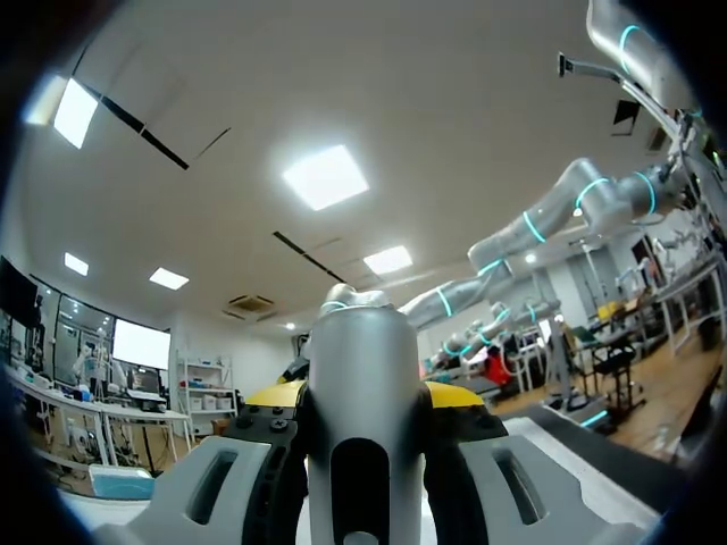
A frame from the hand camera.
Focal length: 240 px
**Question:** Please report the distance between the lens and the probe at (358, 363). (Unit: feet) Answer in JSON.
**Answer:** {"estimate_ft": 0.3}

**Question:** What's the depth of point (181, 410) in this frame (feet)? Answer in JSON.
**Answer:** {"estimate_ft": 9.4}

**Question:** What distance separates point (523, 367) from the camera (feet)? Answer in JSON.
**Answer:** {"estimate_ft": 12.7}

